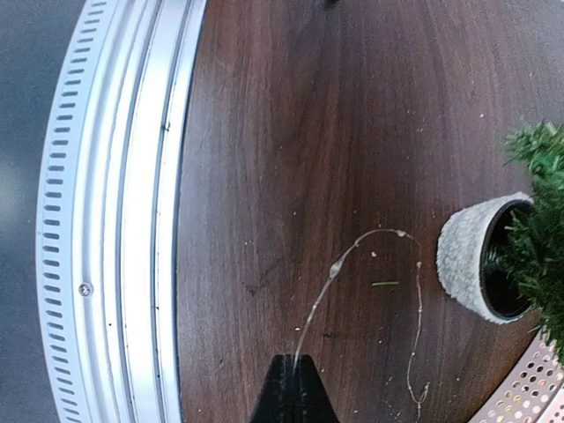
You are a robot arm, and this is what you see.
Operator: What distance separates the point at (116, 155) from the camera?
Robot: Around 20.6 cm.
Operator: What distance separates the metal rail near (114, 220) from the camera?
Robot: Around 20.4 cm.
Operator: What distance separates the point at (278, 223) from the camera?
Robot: Around 22.4 cm.
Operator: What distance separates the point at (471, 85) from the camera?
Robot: Around 26.2 cm.
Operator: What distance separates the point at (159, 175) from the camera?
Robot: Around 21.1 cm.
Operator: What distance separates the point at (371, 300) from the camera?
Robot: Around 23.3 cm.
